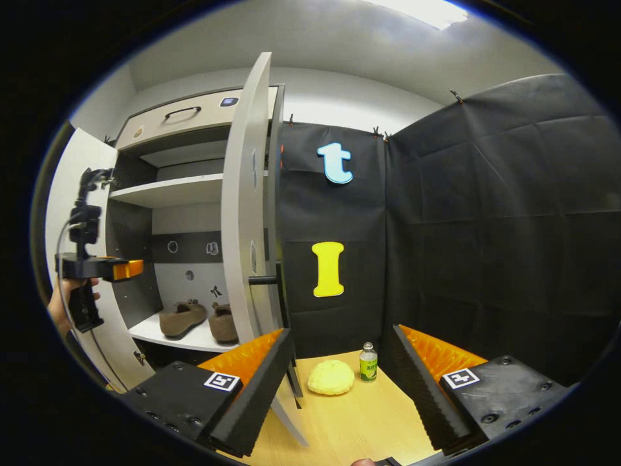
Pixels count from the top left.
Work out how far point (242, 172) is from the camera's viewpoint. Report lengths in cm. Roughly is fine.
Somewhere near 19cm.
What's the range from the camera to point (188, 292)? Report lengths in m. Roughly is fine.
Estimated at 0.67m.
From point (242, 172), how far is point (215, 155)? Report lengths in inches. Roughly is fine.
Roughly 22in.
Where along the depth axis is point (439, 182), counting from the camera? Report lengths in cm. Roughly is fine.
Close to 80cm.
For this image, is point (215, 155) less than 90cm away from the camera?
Yes
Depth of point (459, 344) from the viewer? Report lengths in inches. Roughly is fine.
That's 24in.
